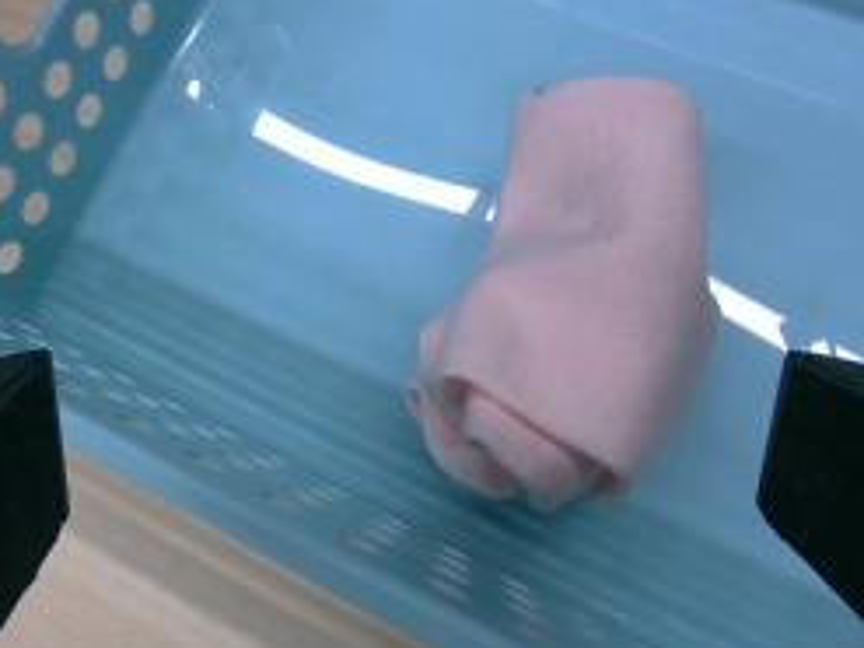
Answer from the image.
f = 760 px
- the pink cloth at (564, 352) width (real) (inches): 1.8
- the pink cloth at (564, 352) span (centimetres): 8.9
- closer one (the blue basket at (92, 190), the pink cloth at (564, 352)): pink cloth
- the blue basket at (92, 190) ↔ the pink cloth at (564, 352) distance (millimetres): 147
